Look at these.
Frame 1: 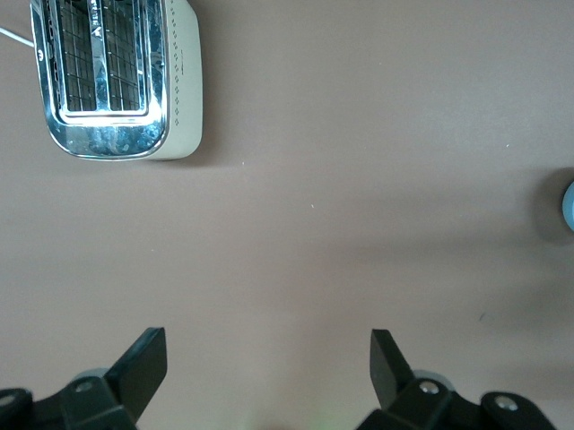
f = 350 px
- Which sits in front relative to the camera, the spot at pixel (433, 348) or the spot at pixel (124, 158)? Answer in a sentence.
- Looking at the spot at pixel (433, 348) and the spot at pixel (124, 158), the camera sits closer to the spot at pixel (124, 158).
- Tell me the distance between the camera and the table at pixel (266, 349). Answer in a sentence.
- The z-distance from the camera to the table at pixel (266, 349) is 65.5 cm.
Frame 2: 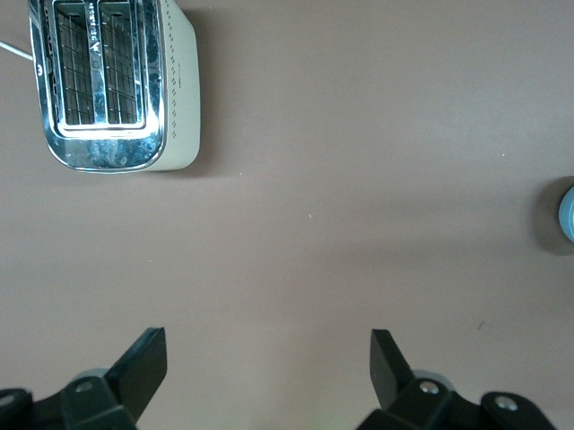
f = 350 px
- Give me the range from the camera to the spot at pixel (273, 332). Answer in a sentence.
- The spot at pixel (273, 332) appears at a camera distance of 64.3 cm.
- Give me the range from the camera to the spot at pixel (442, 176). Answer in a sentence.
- From where the picture was taken, the spot at pixel (442, 176) is about 59.4 cm away.
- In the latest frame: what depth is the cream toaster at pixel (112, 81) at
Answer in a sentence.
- Looking through the camera, the cream toaster at pixel (112, 81) is about 42.7 cm away.
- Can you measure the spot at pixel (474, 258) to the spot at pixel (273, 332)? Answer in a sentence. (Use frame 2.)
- The vector from the spot at pixel (474, 258) to the spot at pixel (273, 332) has a length of 38.6 cm.
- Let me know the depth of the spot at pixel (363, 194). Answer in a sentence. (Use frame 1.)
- The spot at pixel (363, 194) appears at a camera distance of 60.0 cm.
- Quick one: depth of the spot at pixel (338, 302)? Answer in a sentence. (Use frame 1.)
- The image puts the spot at pixel (338, 302) at a depth of 63.6 cm.
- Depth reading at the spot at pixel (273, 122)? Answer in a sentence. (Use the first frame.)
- Seen from the camera, the spot at pixel (273, 122) lies at a depth of 58.2 cm.
